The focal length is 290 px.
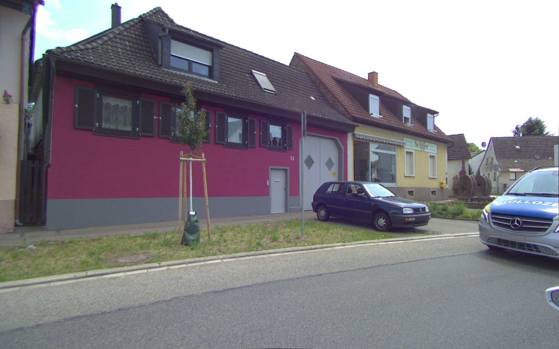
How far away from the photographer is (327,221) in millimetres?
9514

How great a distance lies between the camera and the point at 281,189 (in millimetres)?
13256

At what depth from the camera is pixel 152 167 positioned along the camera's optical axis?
9.54m

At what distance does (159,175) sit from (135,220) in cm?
159

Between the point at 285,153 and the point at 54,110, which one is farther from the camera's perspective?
the point at 285,153

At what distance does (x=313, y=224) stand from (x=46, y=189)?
756cm

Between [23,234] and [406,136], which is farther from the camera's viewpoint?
[406,136]

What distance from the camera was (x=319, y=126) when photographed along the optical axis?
14.6 meters

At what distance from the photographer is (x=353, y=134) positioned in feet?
53.9

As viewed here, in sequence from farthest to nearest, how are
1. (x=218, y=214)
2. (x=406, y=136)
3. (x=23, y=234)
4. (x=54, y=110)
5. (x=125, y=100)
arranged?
(x=406, y=136) → (x=218, y=214) → (x=125, y=100) → (x=54, y=110) → (x=23, y=234)

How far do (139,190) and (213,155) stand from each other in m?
2.88

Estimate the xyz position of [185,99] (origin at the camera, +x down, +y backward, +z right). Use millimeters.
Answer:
(-1702, -6552, -2190)

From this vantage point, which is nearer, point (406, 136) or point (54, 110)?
point (54, 110)

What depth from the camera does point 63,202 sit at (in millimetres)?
8032

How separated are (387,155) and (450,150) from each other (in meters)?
15.5

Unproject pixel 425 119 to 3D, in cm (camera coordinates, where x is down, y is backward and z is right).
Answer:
(-428, -2215, 1110)

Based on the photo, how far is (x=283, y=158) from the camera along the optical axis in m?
13.1

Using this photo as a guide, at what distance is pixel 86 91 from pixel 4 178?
9.79 ft

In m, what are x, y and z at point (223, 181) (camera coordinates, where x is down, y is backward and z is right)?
(0.20, -11.19, -2.27)

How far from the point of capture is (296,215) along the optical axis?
411 inches

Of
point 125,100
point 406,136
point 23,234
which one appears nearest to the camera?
point 23,234

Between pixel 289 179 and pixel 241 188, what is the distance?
260 centimetres

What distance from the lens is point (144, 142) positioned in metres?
9.42
